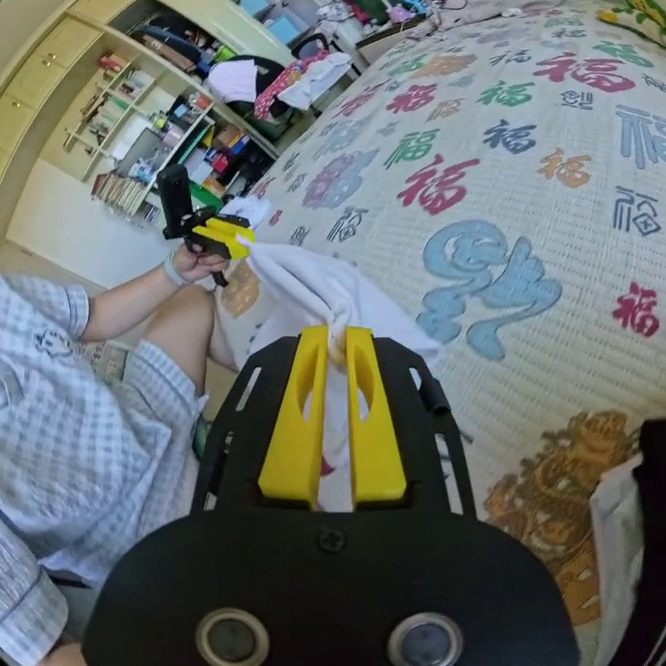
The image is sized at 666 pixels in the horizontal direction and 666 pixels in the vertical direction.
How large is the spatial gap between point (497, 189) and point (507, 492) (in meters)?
0.32

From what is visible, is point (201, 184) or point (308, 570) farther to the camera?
point (201, 184)

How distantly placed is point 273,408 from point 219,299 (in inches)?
26.05

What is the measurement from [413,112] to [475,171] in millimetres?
303

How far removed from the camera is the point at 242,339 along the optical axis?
506 mm

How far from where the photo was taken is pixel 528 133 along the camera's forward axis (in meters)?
0.25

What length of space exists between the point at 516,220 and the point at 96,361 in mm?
2227

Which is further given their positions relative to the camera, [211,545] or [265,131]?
[265,131]

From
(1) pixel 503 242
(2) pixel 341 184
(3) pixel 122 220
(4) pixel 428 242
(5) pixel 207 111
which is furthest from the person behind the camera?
(3) pixel 122 220

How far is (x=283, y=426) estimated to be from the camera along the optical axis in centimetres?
7.4

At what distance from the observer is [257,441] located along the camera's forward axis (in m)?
0.07

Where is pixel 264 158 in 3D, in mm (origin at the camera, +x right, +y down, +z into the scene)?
(-620, -1567, 2066)

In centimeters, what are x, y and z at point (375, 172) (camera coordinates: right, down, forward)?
(7.6, -29.2, 43.4)

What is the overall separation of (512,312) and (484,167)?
0.702ft

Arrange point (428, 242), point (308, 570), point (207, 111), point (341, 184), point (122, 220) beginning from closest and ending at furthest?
point (308, 570)
point (428, 242)
point (341, 184)
point (207, 111)
point (122, 220)

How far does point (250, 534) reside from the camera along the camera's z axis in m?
0.04

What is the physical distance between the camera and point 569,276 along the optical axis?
18.4cm

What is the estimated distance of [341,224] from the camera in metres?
0.43

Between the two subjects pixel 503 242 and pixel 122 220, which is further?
pixel 122 220

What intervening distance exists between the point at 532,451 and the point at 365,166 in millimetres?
523

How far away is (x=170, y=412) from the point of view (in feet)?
1.58

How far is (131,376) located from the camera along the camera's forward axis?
51.7cm

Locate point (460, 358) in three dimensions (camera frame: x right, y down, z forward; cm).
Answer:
(11.9, 2.3, 23.3)
